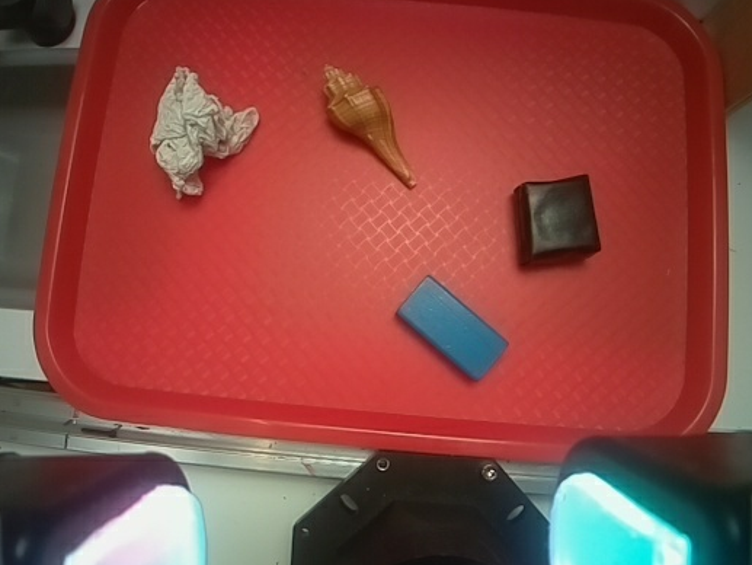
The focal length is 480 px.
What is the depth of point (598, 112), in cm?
30.6
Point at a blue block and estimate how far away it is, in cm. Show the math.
Location: (451, 326)
Opposite edges: (412, 294), (493, 364)
Span in the image = √((493 - 412)² + (364 - 294)²) = 107 px
True span ≈ 6.4 cm
Depth = focal length × true span / span in the image = 480 × 6.4 / 107 = 28.7 cm
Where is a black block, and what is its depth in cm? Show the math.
Location: (559, 219)
Opposite edges: (516, 226), (594, 213)
Span in the image = √((594 - 516)² + (226 - 213)²) = 79 px
True span ≈ 4.6 cm
Depth = focal length × true span / span in the image = 480 × 4.6 / 79 = 27.9 cm
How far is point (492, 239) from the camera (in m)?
0.30
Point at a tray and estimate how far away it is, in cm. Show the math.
Location: (355, 423)
Opposite edges: (56, 177), (726, 232)
Span in the image = √((726 - 56)² + (232 - 177)²) = 672 px
True span ≈ 42.6 cm
Depth = focal length × true span / span in the image = 480 × 42.6 / 672 = 30.4 cm
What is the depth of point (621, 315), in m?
0.29
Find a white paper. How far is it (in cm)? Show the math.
Location: (198, 128)
Opposite edges: (169, 177), (216, 98)
Span in the image = √((216 - 169)² + (177 - 98)²) = 92 px
True span ≈ 5.3 cm
Depth = focal length × true span / span in the image = 480 × 5.3 / 92 = 27.7 cm
